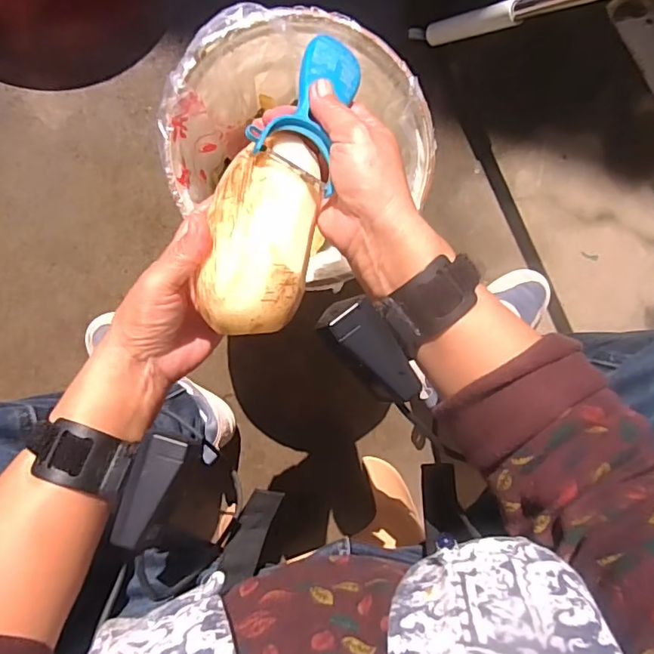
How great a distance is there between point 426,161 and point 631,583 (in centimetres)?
38.9

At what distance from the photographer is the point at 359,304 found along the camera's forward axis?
1.008 feet

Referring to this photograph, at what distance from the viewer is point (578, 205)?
31.18 inches

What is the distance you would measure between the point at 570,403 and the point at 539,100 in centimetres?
60.6

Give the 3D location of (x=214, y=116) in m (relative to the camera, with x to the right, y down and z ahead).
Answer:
(-0.117, -0.218, 0.551)

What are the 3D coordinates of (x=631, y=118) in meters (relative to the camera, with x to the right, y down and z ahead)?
(0.440, -0.301, 0.767)

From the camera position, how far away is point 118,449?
0.328 meters

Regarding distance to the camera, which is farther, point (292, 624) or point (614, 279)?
point (614, 279)

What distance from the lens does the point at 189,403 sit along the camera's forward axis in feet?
2.114

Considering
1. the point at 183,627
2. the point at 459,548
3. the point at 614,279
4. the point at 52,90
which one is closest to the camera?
the point at 183,627

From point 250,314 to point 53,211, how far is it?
1.756 feet

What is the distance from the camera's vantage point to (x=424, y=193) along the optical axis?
51.3 centimetres

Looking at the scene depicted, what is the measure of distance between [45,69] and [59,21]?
0.206ft

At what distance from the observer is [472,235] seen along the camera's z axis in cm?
78.9

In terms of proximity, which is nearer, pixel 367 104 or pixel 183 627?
pixel 183 627

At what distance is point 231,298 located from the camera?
31.8 centimetres

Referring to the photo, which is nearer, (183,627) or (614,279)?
(183,627)

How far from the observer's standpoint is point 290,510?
0.811 meters

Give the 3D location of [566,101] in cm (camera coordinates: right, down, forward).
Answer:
(34.1, -32.2, 75.7)

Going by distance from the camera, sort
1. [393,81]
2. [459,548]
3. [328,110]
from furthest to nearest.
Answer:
[393,81], [328,110], [459,548]

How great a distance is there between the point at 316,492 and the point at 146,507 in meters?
0.527

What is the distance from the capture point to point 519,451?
0.998ft

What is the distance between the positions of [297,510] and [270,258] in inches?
23.34
